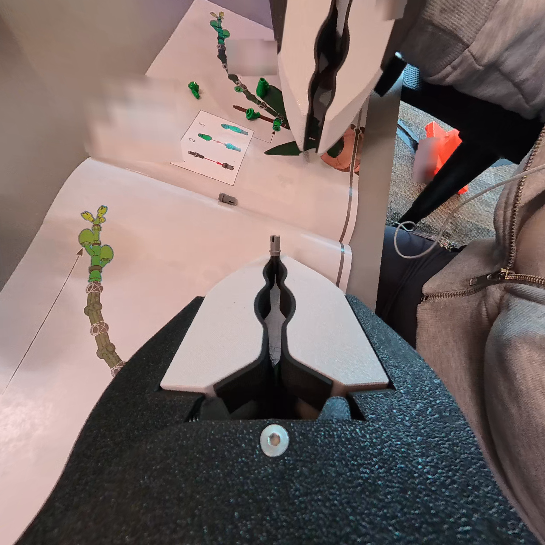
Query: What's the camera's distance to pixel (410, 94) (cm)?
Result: The camera is 26.7 cm from pixel (410, 94).
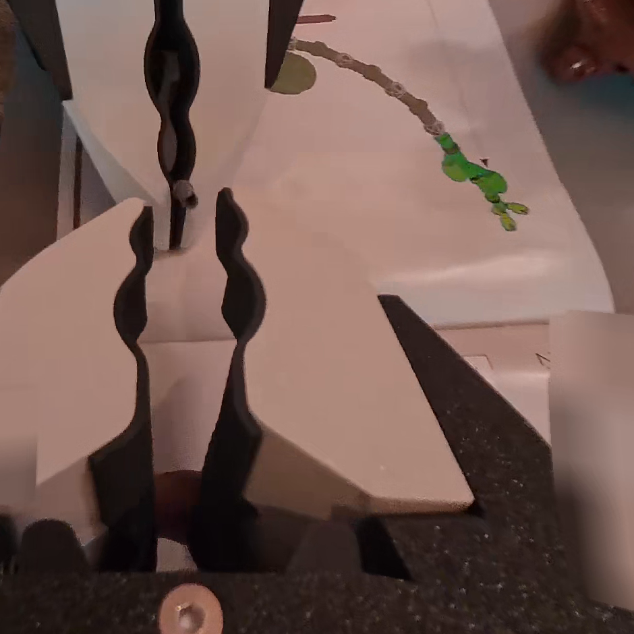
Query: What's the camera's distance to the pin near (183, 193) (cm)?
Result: The camera is 15.9 cm from the pin near (183, 193).
